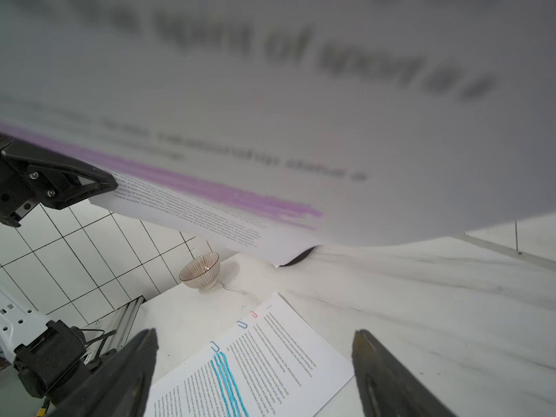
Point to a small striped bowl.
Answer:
(201,270)

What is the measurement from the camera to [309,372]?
0.328 metres

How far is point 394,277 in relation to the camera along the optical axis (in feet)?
1.412

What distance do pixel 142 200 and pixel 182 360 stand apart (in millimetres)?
346

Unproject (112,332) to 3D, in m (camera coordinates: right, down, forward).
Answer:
(-0.385, 0.268, 0.503)

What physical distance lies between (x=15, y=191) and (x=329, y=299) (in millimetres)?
443

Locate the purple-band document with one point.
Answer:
(254, 109)

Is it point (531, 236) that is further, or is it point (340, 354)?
point (531, 236)

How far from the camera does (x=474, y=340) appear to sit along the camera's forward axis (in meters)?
0.303

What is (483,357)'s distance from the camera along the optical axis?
11.22 inches

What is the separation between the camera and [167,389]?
14.80 inches

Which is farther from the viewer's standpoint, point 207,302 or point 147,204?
point 207,302

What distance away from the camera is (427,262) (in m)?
0.436

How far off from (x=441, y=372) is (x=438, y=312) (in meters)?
0.082

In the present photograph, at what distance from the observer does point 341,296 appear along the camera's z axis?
0.430m

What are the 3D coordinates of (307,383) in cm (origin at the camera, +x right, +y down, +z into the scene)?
(3.7, 21.8, 31.7)

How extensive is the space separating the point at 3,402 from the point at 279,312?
2.260 feet

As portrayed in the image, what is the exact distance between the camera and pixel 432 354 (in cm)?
30.3

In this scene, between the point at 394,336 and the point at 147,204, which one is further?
the point at 394,336
